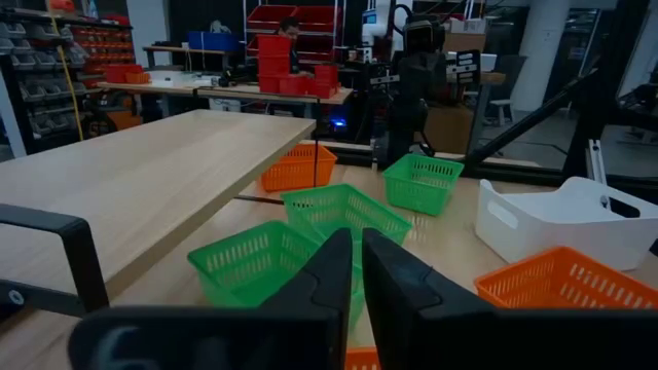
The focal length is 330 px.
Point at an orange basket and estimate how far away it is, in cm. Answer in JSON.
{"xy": [558, 279], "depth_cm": 36.6}
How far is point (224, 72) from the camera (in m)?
2.747
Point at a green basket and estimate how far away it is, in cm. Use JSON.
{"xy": [426, 189], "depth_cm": 54.6}
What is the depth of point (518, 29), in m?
4.438
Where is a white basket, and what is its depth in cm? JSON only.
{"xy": [528, 222], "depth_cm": 39.1}
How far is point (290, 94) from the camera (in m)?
2.343
